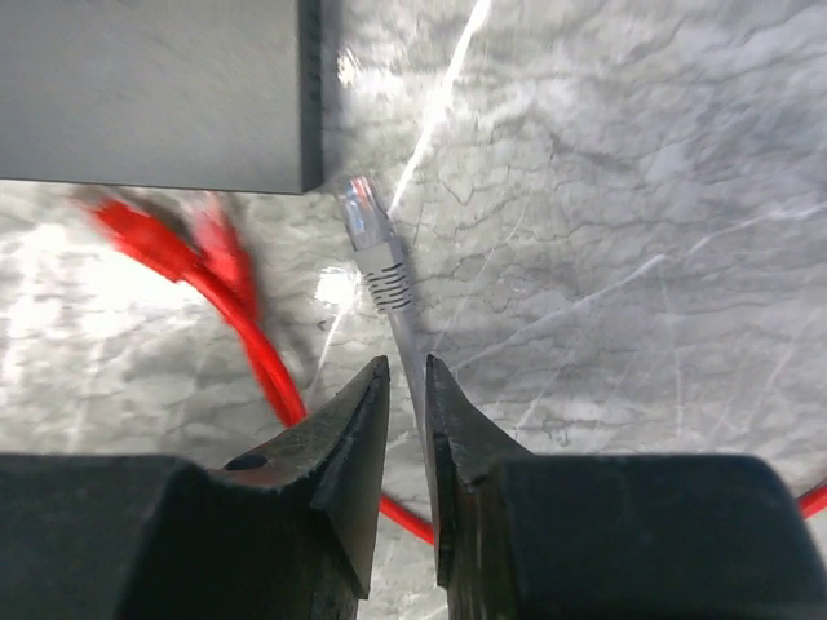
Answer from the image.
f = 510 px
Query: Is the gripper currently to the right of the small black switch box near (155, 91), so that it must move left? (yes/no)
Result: Yes
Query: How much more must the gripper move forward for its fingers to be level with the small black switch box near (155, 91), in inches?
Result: 1.6
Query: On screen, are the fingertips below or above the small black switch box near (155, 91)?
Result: Below
